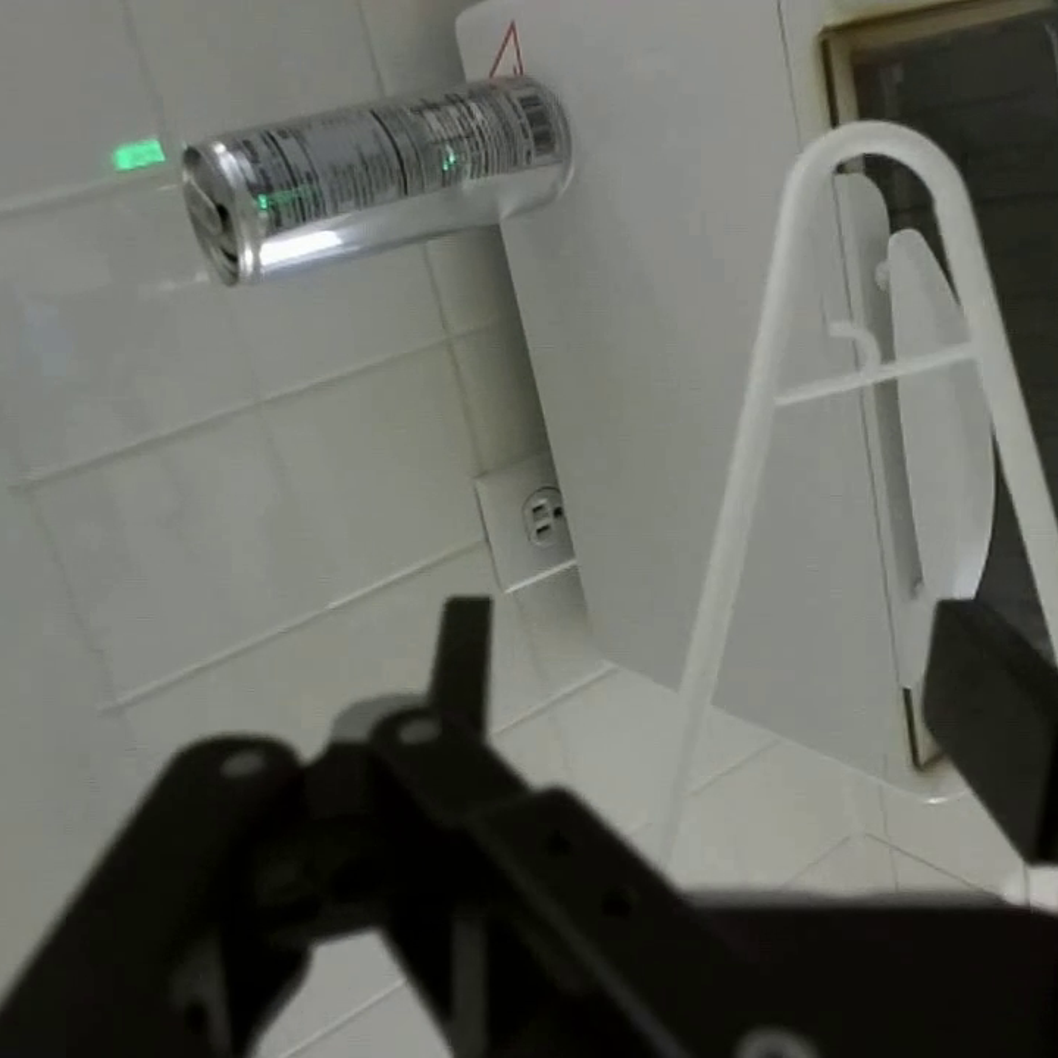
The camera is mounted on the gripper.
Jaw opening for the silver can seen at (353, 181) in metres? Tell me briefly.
It measures about 0.06 m.
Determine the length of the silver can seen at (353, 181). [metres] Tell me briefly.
It's 0.16 m long.
